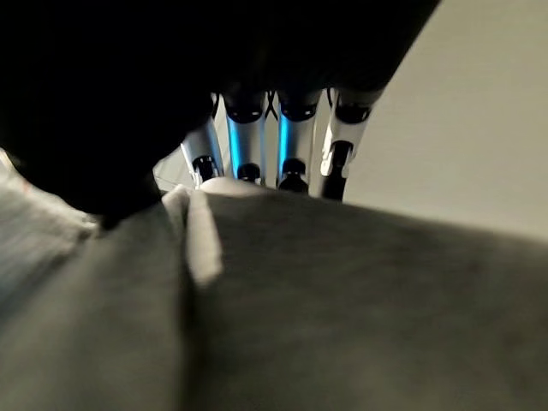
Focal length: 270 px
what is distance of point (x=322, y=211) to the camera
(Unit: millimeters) 77 mm
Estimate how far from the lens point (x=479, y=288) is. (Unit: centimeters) 6.0 cm
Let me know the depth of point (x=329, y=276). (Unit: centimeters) 6.3 cm
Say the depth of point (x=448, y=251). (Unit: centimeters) 6.7 cm
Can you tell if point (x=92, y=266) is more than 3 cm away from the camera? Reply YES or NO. YES
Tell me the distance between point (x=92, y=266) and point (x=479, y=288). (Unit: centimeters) 8.7 cm
